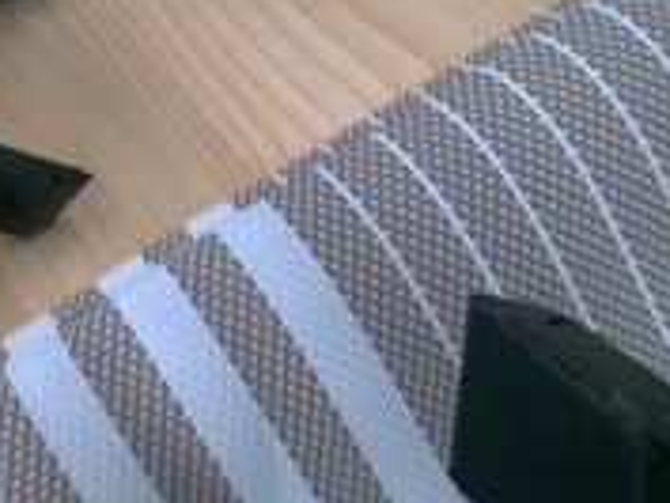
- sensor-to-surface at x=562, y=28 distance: 8 inches.
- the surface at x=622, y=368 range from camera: 3 inches.
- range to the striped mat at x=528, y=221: 7 inches.
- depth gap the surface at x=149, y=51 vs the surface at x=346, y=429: 4 inches.
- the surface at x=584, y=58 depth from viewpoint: 8 inches.
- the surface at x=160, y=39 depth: 10 inches.
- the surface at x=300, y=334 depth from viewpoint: 6 inches.
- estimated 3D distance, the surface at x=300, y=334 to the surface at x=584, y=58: 3 inches.
